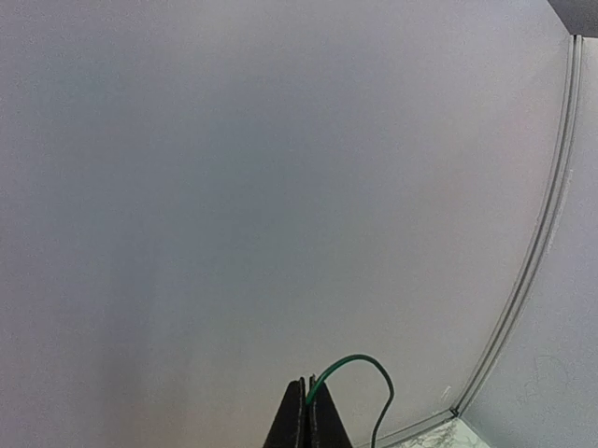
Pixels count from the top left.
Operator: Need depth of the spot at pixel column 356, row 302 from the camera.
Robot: 0.374 m
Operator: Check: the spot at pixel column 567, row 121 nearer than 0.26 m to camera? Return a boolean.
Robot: false
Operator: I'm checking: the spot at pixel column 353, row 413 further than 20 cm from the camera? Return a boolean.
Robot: true
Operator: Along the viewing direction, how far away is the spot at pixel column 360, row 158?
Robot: 0.312 m
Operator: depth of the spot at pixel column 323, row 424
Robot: 0.066 m
